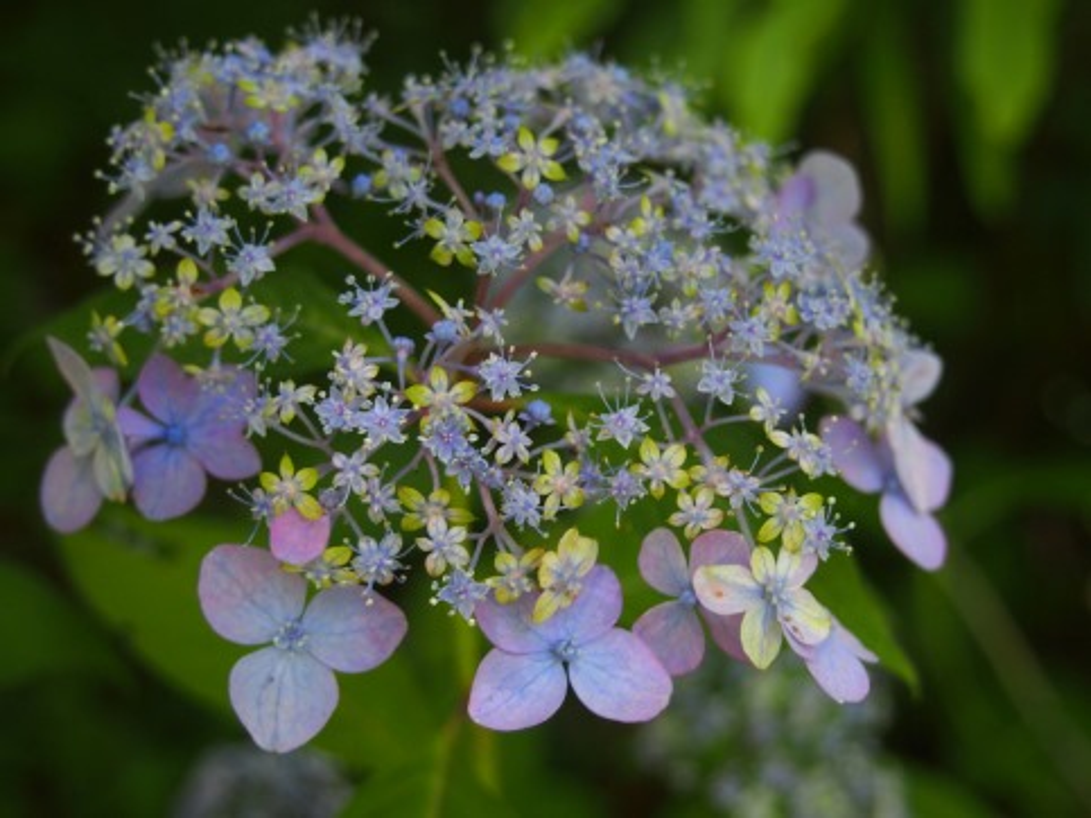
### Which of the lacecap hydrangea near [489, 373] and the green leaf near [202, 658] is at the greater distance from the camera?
green leaf

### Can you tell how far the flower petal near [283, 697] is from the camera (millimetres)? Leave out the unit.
296

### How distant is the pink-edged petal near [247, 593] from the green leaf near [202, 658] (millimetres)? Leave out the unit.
99

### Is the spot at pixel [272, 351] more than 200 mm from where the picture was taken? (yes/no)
Yes.

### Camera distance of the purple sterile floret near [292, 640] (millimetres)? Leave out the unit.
298

